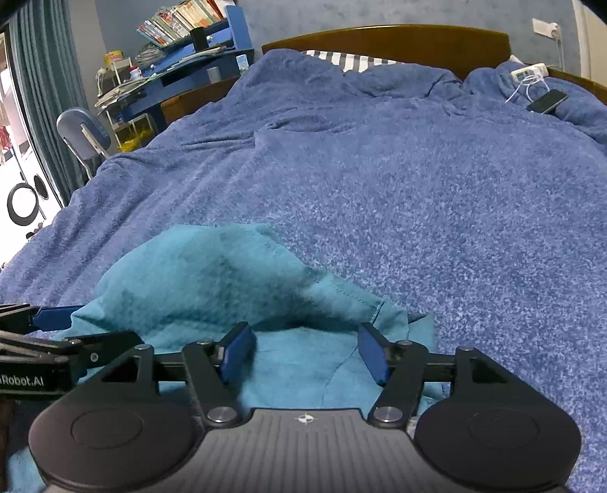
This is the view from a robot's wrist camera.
**Question:** How much larger is the depth of the point at (401, 30) than that of the point at (504, 396)?
A) 985 mm
B) 1955 mm
**Answer:** A

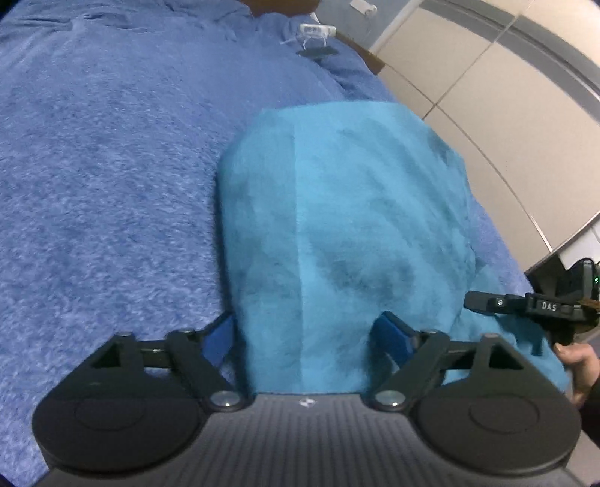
**Question:** How much larger is the depth of the point at (433, 117) than that of the point at (525, 250)?
A) 616 mm
B) 377 mm
C) 231 mm
D) 1007 mm
**Answer:** B

